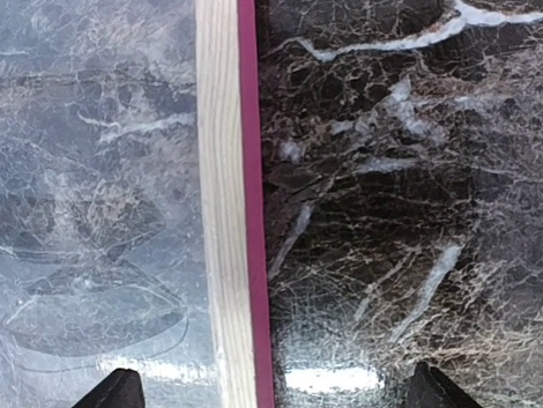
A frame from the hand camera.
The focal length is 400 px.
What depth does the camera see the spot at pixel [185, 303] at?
16 centimetres

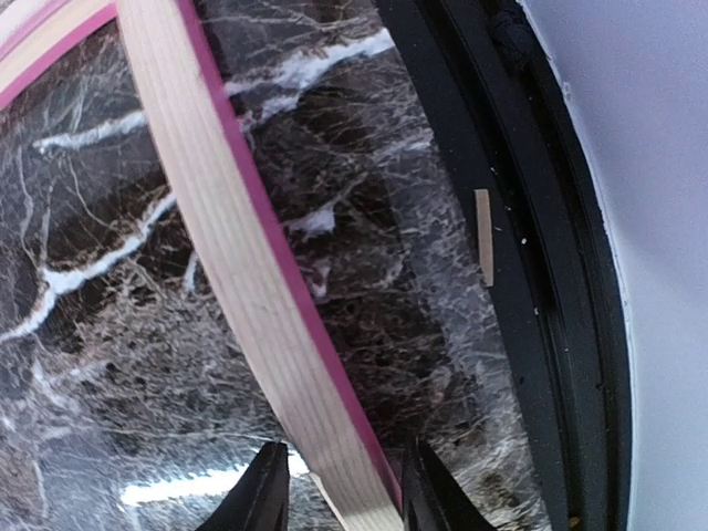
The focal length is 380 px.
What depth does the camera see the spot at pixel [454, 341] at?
10 centimetres

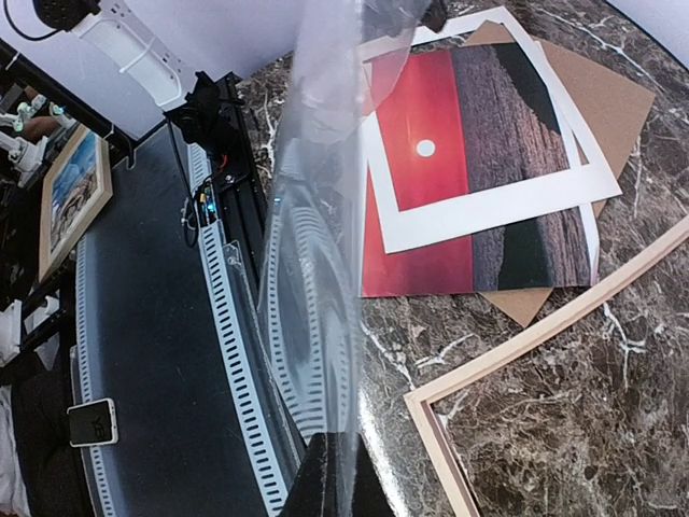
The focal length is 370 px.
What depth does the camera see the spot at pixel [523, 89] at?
43 centimetres

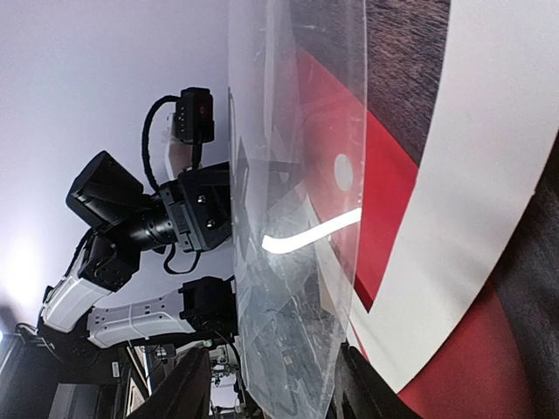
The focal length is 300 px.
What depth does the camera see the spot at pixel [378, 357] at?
17 centimetres

